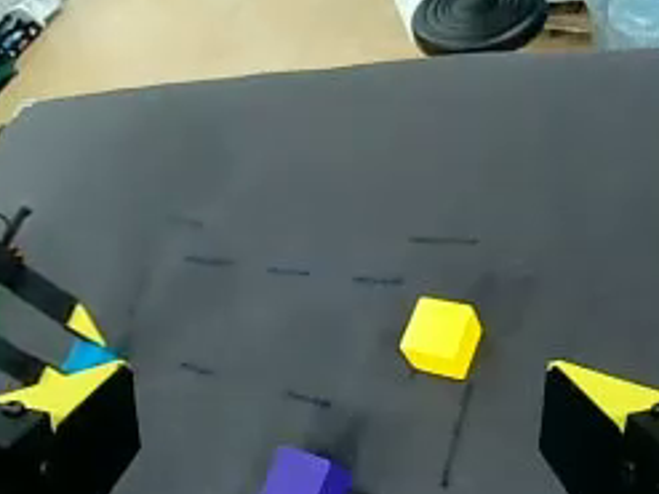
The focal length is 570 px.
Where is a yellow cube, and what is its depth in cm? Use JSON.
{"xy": [444, 332], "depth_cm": 27.4}
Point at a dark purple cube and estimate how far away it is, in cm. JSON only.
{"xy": [302, 484], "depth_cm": 24.0}
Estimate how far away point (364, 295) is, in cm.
34.3
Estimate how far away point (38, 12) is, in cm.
402.6
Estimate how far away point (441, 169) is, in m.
0.388
